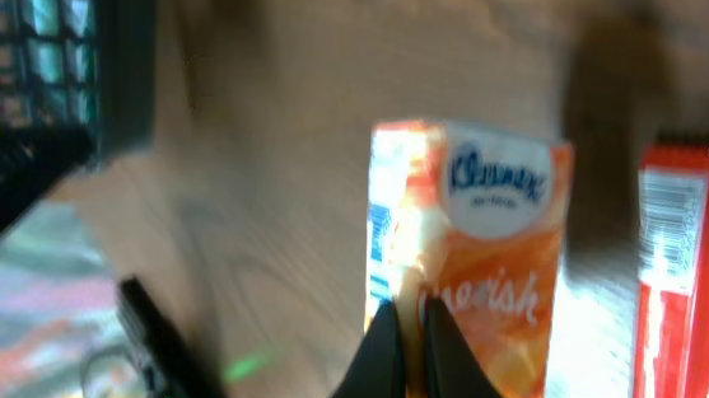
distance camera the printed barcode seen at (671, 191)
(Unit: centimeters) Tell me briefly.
The camera is separated from the printed barcode seen at (671, 191) by 11.5 centimeters.
